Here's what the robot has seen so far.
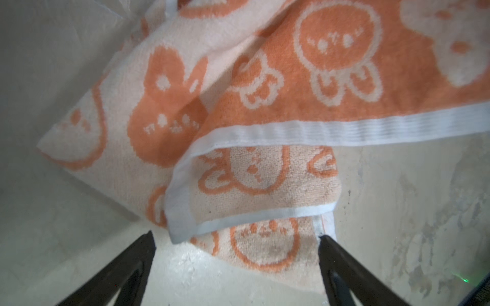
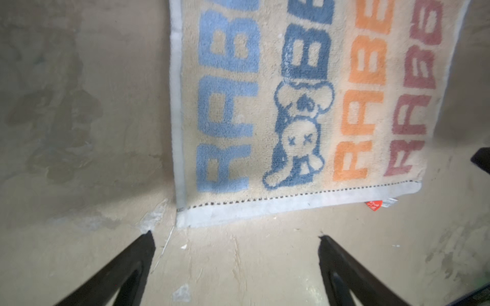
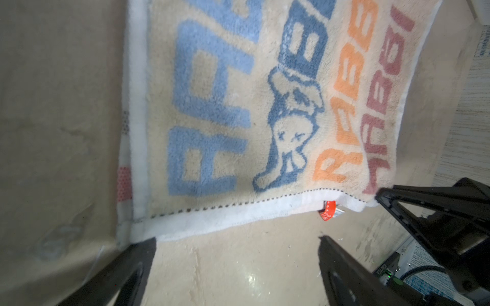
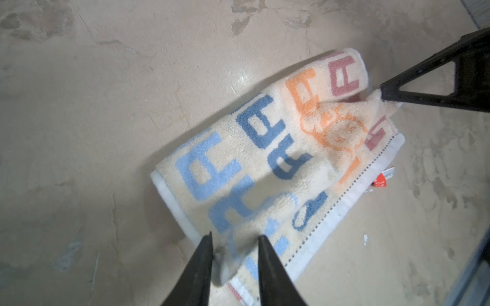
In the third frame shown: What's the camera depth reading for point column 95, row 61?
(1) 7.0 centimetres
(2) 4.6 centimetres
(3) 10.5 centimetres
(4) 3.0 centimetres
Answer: (1)
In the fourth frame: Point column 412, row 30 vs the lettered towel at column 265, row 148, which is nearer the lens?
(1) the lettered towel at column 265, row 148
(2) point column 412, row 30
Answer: (1)
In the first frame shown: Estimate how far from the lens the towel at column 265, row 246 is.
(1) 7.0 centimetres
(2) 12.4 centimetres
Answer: (2)
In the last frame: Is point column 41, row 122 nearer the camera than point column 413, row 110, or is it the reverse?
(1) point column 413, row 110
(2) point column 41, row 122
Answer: (2)
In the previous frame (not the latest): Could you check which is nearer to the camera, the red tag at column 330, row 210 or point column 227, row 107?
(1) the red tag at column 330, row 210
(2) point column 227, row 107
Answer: (2)
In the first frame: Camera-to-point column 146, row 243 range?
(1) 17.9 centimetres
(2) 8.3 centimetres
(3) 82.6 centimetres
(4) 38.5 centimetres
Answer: (2)
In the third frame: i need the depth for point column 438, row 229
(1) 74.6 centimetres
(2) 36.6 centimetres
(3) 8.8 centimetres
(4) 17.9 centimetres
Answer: (4)
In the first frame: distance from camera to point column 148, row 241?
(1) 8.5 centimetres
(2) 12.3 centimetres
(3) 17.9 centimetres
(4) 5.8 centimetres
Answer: (1)
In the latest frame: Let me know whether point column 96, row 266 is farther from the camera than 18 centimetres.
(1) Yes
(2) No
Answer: (2)
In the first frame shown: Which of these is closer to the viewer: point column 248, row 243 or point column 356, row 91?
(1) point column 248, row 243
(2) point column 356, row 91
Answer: (2)
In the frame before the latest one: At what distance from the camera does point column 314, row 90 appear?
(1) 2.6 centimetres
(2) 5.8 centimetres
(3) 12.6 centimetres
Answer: (3)
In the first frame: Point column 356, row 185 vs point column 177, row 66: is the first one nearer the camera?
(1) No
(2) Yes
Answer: (1)
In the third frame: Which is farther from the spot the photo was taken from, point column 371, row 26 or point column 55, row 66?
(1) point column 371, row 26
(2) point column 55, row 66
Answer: (1)
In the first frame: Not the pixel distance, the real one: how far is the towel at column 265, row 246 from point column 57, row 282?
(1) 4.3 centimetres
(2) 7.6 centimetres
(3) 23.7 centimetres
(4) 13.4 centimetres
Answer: (4)
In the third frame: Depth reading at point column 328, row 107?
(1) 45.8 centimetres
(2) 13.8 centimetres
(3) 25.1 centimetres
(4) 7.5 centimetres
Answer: (2)
